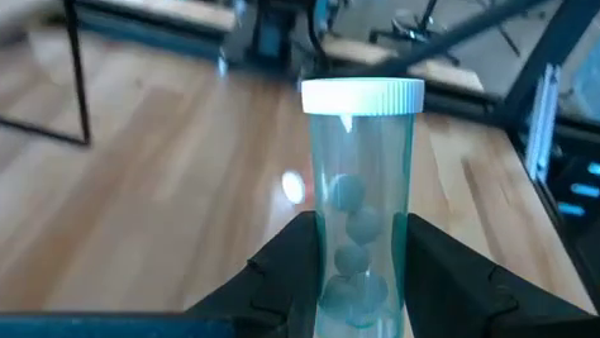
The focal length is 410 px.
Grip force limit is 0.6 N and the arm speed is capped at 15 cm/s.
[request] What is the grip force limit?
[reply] The grip force limit is 0.6 N.
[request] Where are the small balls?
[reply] Inside the clear container
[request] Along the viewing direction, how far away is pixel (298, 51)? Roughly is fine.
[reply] Somewhere near 56 cm.
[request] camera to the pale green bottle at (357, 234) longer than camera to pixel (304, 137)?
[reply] no
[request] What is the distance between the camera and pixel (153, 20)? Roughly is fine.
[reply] Looks like 59 cm.
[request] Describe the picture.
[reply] A gripper with black fingers holds a clear, teal-tinted container with a white ribbed lid and several round balls inside, above a wooden surface.
